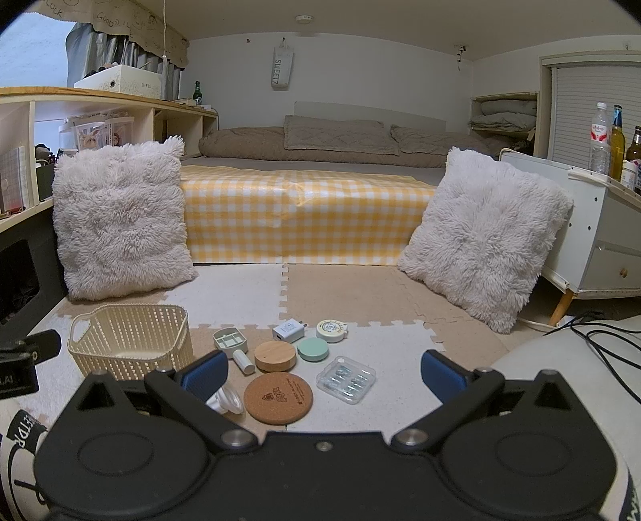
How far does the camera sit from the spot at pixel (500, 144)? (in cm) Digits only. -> 180.3
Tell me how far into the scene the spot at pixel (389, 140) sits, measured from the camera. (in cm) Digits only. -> 186.8
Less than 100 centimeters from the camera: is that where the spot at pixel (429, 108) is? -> No
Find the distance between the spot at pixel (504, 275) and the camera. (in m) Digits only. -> 0.547
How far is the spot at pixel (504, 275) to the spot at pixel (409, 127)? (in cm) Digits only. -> 189.6
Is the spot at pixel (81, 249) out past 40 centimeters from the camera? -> Yes
